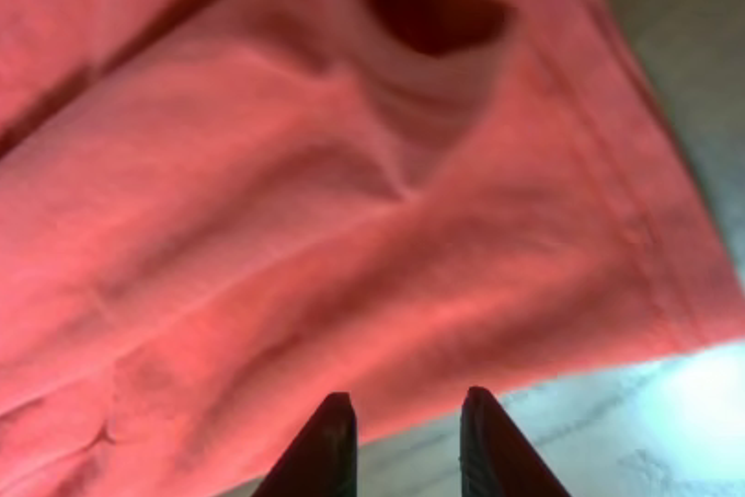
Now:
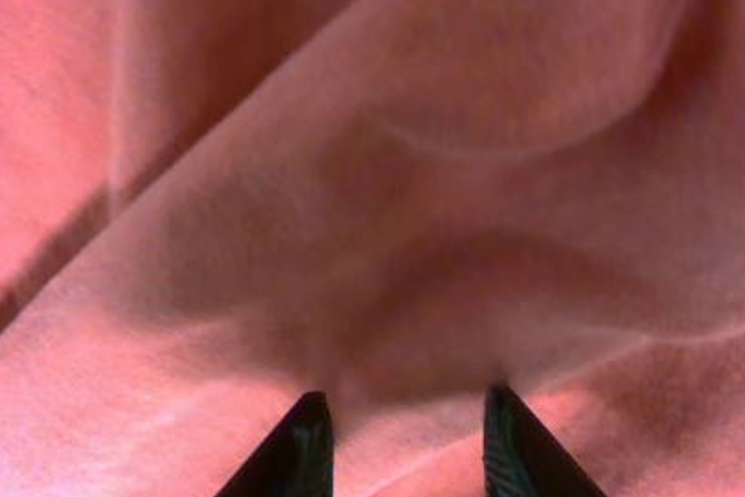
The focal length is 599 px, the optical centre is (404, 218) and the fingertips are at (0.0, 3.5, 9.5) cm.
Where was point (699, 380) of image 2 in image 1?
[439, 228]
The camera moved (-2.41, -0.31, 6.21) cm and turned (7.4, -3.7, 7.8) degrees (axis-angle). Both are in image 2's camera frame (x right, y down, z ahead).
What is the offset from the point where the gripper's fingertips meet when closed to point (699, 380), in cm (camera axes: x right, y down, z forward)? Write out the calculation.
In image 1: (439, 228)
Lens distortion: small
Corrected for the turn = (439, 228) rotated by (-7.4, 3.7, -7.8) degrees = (485, 298)
Disparity in x = 485 - 699 = -214 px
Pixels from centre = 485 - 404 = 81 px
Depth = (focal length × move right - pixels from centre × move ahead) / disparity = (599 × (-2.41) - 81 × 6.21) / (-214) = (-1443.59 - 503.01) / (-214) = -1946.6 / (-214) = 9.1 cm
Right of the camera = (x - centre x) × depth / focal length = (699 - 404) × 9.1 / 599 = 4.5 cm
Down from the camera = (y - centre y) × depth / focal length = (380 - 218) × 9.1 / 599 = 2.5 cm
Offset = (right, down, depth) - fingertips = (4.5, 2.5, 9.1) - (0.0, 3.5, 9.5) = (4.5, -1.0, -0.4) cm
Between the fingers? maybe
